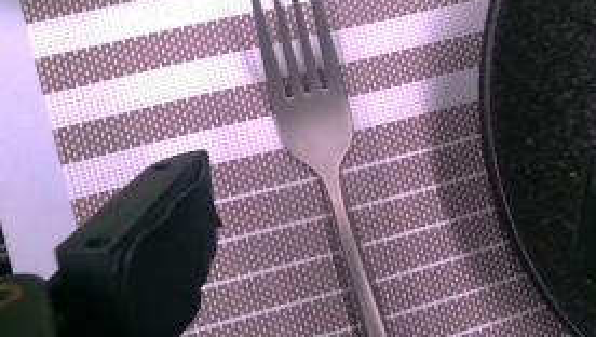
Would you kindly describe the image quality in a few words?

Slightly soft and grainy, with a purplish tint.

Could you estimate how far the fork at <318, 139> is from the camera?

15.3 cm

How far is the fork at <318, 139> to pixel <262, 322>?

6.3 cm

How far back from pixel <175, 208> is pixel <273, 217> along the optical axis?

7.6 cm

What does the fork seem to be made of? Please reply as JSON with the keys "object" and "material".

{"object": "fork", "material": "metal"}

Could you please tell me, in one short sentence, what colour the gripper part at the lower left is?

The gripper part at the lower left is black.

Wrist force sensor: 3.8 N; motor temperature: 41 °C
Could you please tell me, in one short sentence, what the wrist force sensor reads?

The wrist force sensor reads 3.8 N.

